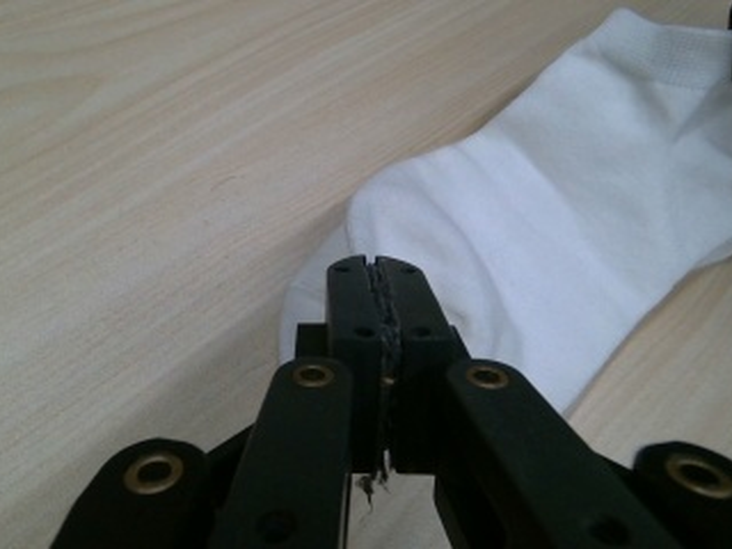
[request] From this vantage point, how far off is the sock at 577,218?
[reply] 16.7 cm.
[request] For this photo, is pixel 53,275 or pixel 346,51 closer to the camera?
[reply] Pixel 53,275.
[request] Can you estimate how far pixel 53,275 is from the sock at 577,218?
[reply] 16.0 cm.
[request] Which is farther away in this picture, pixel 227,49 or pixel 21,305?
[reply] Pixel 227,49.
